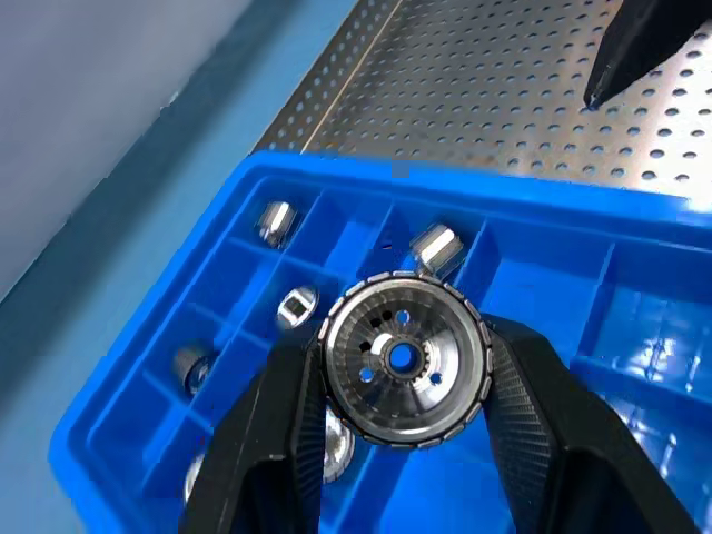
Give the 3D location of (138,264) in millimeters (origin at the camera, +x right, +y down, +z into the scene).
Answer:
(-215, -5, 429)

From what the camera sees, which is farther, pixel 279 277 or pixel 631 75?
pixel 279 277

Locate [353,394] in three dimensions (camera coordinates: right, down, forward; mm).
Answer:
(-1, 27, 96)

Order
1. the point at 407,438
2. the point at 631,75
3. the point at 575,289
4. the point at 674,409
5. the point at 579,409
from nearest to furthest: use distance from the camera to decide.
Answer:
the point at 579,409 < the point at 407,438 < the point at 631,75 < the point at 674,409 < the point at 575,289

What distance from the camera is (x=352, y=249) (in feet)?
0.957

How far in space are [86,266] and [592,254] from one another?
47.9 centimetres

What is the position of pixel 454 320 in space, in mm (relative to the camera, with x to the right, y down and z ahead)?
(20, 11, 92)

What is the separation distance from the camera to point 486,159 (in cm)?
29.3

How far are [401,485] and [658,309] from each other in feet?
0.468

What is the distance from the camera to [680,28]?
0.363 ft

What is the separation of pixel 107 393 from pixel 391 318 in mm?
241

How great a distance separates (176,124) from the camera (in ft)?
1.740

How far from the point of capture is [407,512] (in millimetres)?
201

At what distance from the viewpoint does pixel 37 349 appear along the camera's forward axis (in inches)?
17.11

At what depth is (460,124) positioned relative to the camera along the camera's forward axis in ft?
1.064

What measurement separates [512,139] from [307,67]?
11.16 inches

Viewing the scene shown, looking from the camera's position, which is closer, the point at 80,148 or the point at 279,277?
the point at 279,277

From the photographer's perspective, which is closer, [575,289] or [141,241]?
[575,289]

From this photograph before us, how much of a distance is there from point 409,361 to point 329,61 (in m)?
0.394

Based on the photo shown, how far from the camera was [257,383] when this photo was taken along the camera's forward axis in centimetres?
7.9

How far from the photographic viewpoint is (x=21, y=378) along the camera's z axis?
1.391 ft

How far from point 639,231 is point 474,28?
283mm

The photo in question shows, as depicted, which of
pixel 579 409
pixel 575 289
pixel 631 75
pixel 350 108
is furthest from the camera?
pixel 350 108
